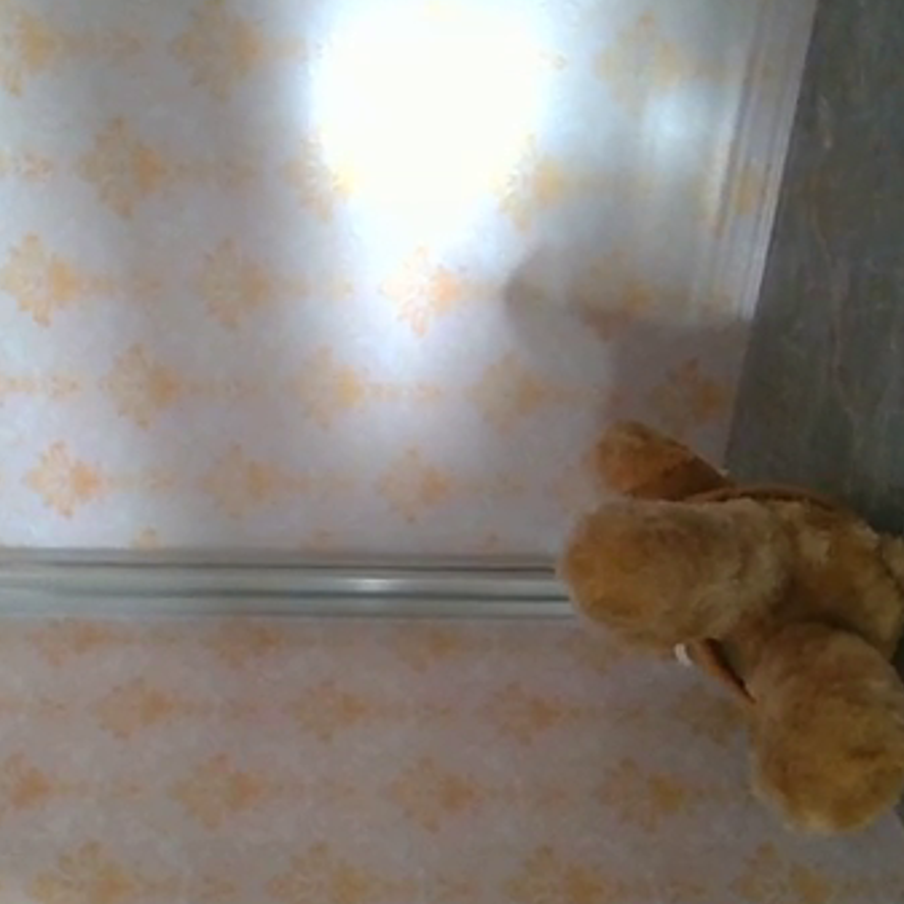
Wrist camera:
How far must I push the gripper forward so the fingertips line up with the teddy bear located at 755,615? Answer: 33.2 cm
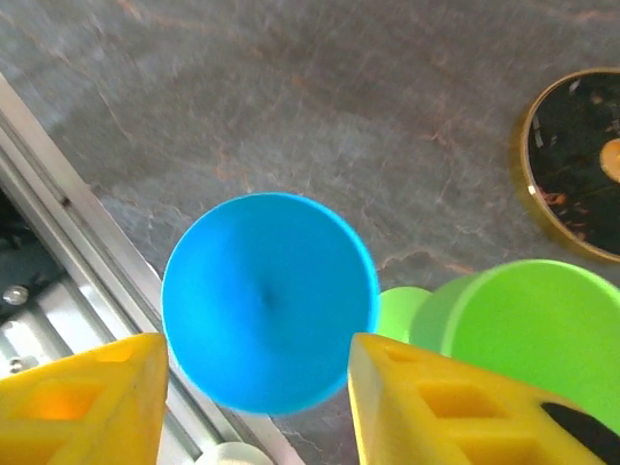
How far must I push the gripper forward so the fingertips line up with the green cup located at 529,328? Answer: 9.4 cm
